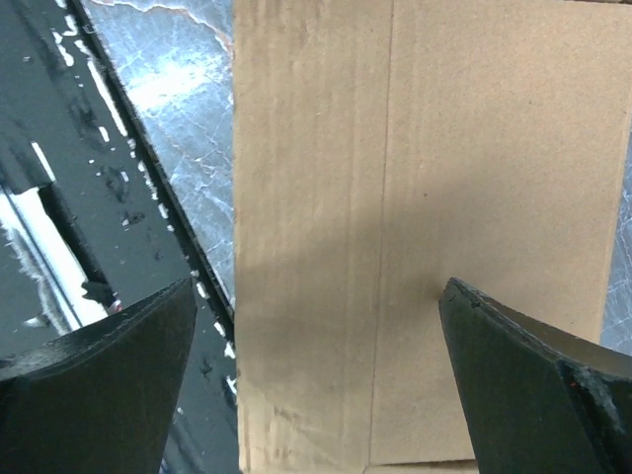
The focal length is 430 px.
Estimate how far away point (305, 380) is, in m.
0.155
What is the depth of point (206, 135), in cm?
19.1
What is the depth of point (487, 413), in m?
0.107
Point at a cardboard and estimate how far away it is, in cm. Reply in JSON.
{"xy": [433, 113], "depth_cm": 14.2}
